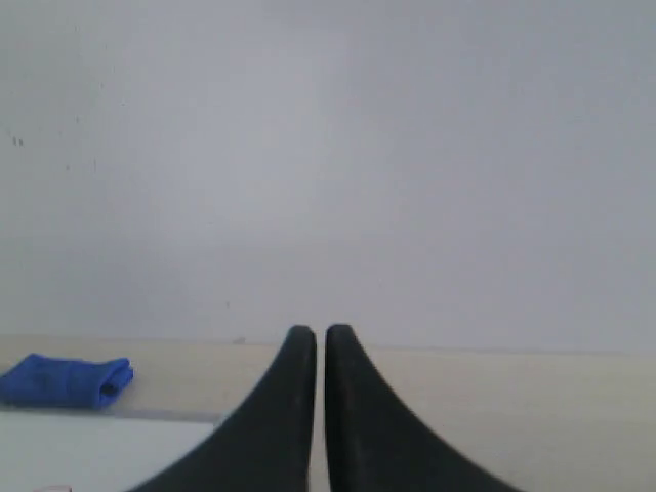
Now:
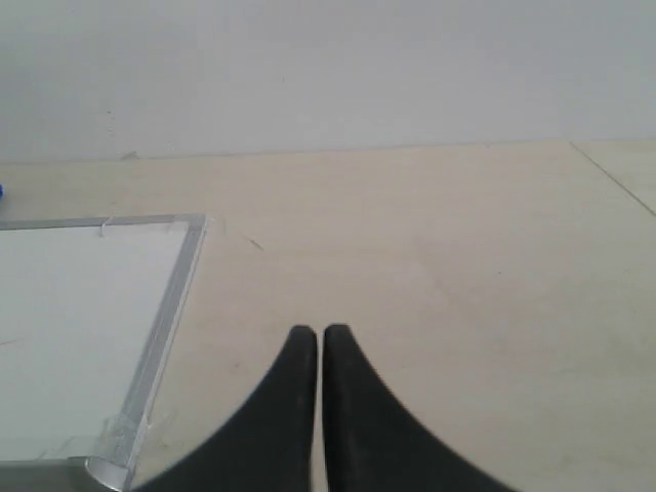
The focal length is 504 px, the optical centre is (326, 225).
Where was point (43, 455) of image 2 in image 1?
out of view
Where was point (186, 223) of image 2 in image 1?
hidden
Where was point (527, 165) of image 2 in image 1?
[623, 387]
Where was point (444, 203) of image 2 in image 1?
[538, 430]
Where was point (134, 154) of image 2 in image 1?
[244, 343]
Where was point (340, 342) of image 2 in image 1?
on the gripper
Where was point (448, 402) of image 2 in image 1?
out of view
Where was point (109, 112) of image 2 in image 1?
[228, 308]
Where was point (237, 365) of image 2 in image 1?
out of view
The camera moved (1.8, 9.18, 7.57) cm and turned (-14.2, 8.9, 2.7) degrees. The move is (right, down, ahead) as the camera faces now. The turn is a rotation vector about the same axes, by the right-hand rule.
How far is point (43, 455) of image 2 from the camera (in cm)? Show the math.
Match in image 1: out of view, so can't triangulate
Depth by eye ~ 30.6 cm
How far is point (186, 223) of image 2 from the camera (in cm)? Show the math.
Match in image 1: hidden, so can't triangulate
Depth by eye ~ 52.4 cm
